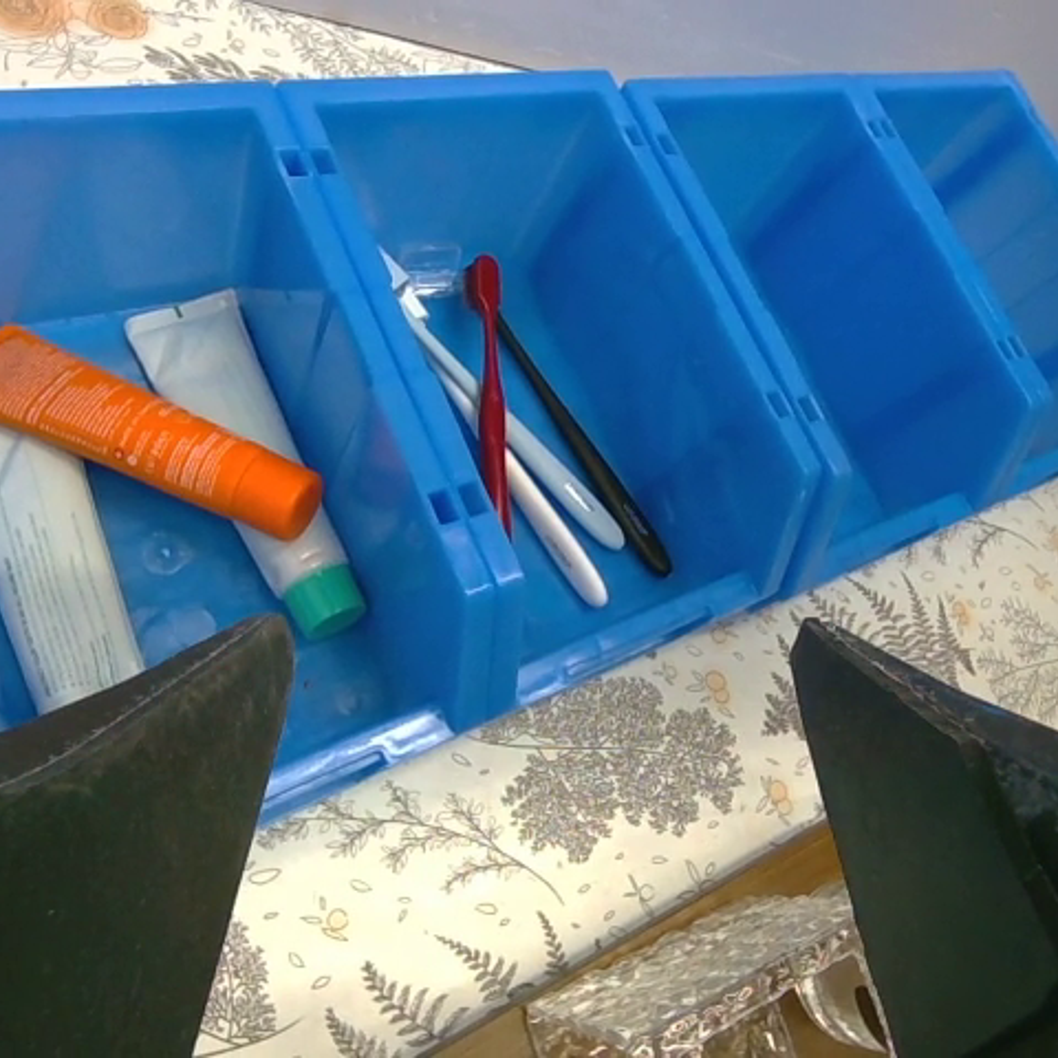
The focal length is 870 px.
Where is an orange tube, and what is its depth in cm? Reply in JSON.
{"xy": [18, 380], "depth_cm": 32.1}
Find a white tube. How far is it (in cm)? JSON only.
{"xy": [27, 501], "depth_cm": 31.2}
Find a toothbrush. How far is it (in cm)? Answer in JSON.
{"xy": [560, 545], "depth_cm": 39.9}
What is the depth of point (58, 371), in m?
0.325
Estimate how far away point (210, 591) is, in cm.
34.2
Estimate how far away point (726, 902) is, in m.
0.356
